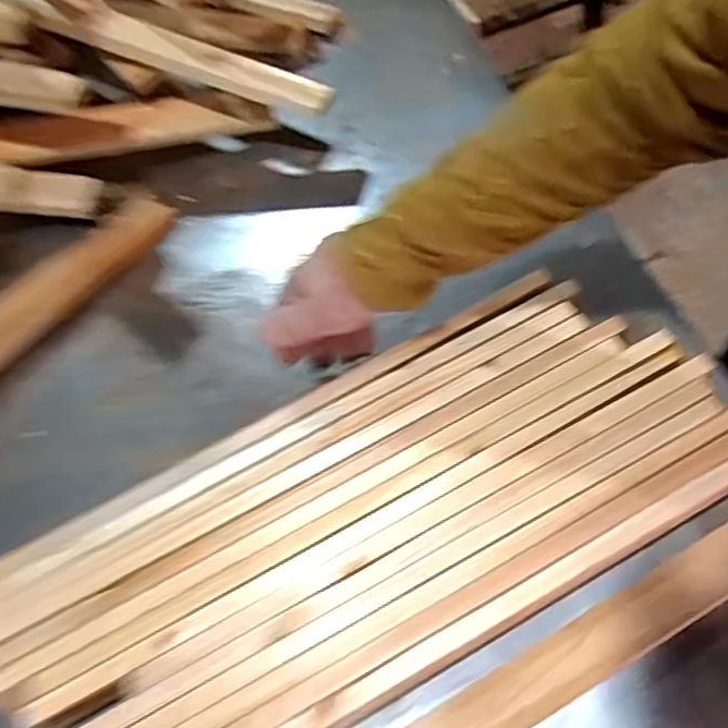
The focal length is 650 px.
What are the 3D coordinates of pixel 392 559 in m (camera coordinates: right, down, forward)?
(0.021, 0.130, 0.432)

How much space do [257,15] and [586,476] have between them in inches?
27.44

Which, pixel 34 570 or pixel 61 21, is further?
pixel 61 21

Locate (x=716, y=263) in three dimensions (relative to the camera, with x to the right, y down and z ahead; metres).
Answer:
(0.775, -0.223, 1.335)

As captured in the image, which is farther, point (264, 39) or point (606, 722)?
point (264, 39)

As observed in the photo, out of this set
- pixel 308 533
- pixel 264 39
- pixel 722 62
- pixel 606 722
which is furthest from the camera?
pixel 264 39

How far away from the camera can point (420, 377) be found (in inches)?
19.77

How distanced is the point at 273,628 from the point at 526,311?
0.295 meters

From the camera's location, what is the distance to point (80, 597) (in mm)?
469

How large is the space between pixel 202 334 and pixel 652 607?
1.458 ft

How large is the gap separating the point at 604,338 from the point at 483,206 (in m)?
0.154

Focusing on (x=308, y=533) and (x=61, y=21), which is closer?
(x=308, y=533)

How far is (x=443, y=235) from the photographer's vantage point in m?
0.434

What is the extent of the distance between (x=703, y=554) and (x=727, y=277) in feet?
3.679

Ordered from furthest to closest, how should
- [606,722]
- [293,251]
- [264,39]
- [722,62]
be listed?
1. [264,39]
2. [293,251]
3. [606,722]
4. [722,62]

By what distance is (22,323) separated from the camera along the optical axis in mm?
639

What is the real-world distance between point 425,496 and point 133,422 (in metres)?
0.275

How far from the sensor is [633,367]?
46.4 centimetres

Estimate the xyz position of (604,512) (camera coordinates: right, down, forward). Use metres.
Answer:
(0.161, 0.099, 0.412)

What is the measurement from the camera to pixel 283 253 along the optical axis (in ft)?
2.171

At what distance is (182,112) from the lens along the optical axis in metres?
0.724

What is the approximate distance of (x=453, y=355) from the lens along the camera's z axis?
506 millimetres

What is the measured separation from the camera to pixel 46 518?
22.31 inches
